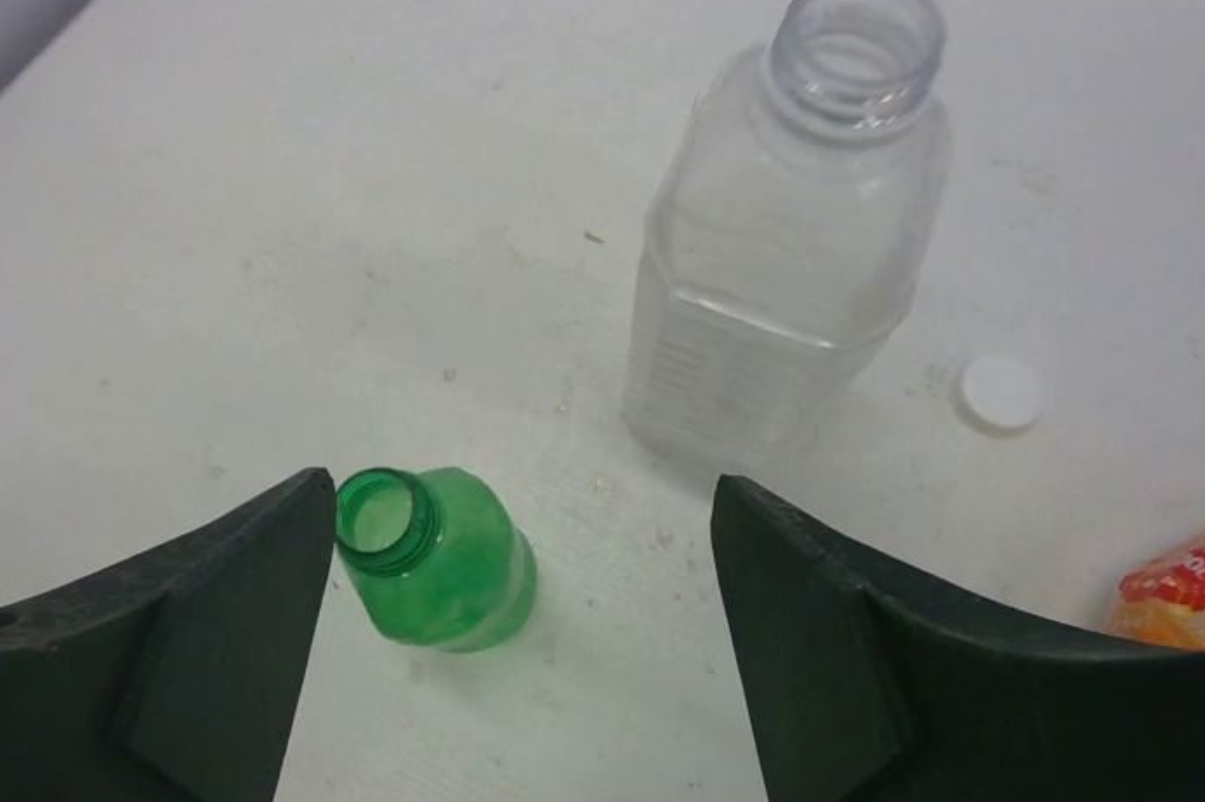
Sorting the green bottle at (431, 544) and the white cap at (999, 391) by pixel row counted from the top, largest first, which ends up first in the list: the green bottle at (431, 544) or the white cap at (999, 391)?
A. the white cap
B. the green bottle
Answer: B. the green bottle
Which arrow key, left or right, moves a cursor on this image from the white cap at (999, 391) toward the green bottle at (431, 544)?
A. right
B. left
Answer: B. left
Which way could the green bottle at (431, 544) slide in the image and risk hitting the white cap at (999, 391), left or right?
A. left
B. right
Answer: B. right
